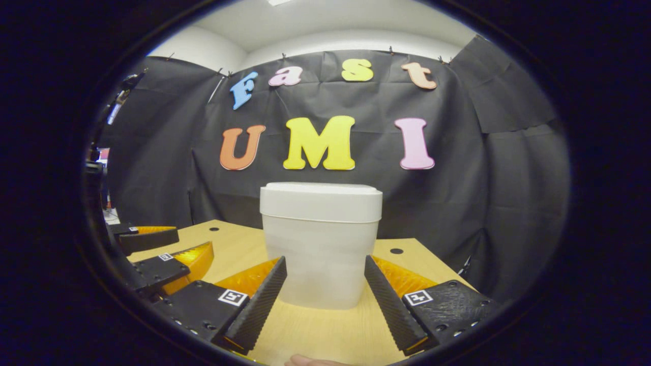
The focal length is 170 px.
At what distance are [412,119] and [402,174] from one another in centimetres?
32.3

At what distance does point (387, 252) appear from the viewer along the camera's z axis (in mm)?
553

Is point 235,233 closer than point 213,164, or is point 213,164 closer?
point 235,233

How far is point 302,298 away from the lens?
25.4 centimetres

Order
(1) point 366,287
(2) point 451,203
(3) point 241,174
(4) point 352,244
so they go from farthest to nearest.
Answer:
(3) point 241,174 > (2) point 451,203 > (1) point 366,287 > (4) point 352,244

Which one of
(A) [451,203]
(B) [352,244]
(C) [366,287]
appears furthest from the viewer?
(A) [451,203]

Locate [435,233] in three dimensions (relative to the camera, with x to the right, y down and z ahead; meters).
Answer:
(0.532, 0.246, 0.629)

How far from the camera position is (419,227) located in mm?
656

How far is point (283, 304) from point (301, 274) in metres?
0.14

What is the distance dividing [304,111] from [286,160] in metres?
0.31

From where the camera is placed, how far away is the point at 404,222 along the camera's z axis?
2.209ft

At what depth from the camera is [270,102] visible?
0.78 m

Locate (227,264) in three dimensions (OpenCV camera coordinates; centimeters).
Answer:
(-31.7, 27.4, 39.2)

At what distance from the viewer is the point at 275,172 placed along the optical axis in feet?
2.52

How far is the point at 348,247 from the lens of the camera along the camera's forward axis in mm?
227

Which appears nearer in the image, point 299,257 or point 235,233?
point 299,257

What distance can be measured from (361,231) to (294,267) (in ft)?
0.44

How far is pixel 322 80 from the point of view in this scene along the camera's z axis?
74.0 centimetres

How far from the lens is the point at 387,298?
0.257 ft

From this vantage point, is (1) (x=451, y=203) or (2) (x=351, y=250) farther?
(1) (x=451, y=203)

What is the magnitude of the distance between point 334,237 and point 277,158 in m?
0.65

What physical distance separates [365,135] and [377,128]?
2.88 inches

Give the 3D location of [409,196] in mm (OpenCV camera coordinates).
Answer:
(370, 42, 654)
